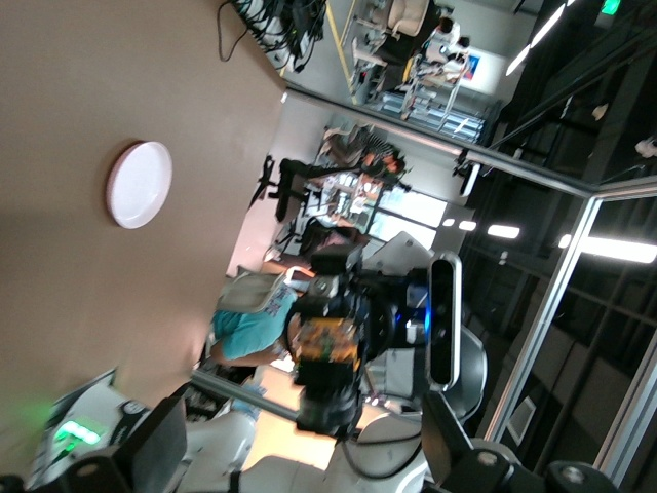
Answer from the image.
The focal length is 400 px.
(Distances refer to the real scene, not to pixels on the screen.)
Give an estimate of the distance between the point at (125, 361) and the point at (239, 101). 30.9in
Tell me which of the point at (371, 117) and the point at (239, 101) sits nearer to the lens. The point at (239, 101)
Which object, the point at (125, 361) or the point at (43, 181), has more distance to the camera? The point at (125, 361)
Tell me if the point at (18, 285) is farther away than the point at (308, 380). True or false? True
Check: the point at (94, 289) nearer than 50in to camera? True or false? True
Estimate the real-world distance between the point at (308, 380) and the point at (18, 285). 22.9in
